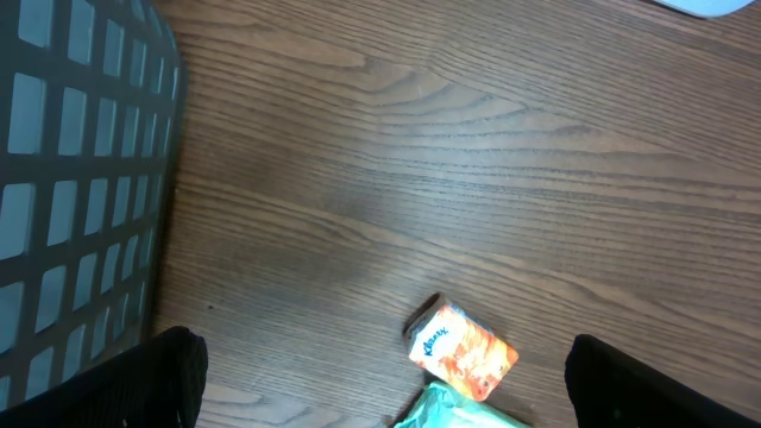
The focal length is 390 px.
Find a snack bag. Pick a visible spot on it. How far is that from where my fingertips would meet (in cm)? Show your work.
Where the fingertips would meet: at (378, 351), depth ≈ 9.5 cm
Snack bag: at (456, 348), depth ≈ 29.4 cm
Ahead = object depth - fingertip depth = 29.4 - 9.5 = 19.9 cm
Right of the fingertips ≈ 5.7 cm
Down from the fingertips ≈ 6.8 cm
Total distance = √(ahead² + right² + down²) = √(19.9² + 5.7² + 6.8²) = 21.8 cm
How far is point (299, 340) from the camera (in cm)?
31.4
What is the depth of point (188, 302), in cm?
30.5
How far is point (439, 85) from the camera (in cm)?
29.8
